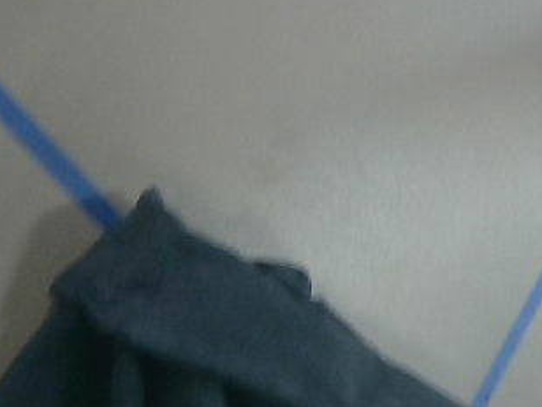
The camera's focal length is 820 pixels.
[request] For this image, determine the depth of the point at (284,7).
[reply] Approximately 34.0 centimetres.
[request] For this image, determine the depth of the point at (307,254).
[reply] Approximately 31.4 centimetres.
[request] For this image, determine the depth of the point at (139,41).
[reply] Approximately 30.2 centimetres.
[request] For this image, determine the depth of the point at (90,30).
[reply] Approximately 29.4 centimetres.
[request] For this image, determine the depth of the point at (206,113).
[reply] Approximately 30.8 centimetres.
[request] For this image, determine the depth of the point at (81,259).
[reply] Approximately 26.8 centimetres.
